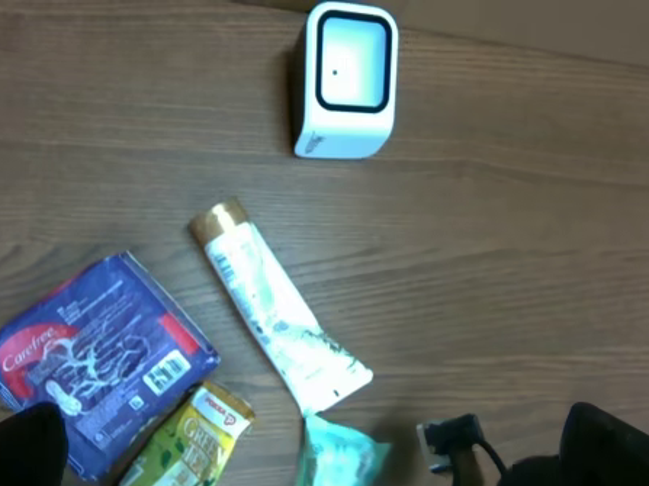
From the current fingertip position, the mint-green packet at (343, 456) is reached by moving 1.4 in right, 11.0 in down and 9.4 in forward.
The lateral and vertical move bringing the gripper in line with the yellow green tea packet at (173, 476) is 4.0 in left and 9.3 in down.
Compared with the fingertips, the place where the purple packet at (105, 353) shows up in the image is higher.
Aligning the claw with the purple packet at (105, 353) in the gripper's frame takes 5.8 in left and 5.6 in down.
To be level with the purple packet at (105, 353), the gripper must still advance 8.3 in.
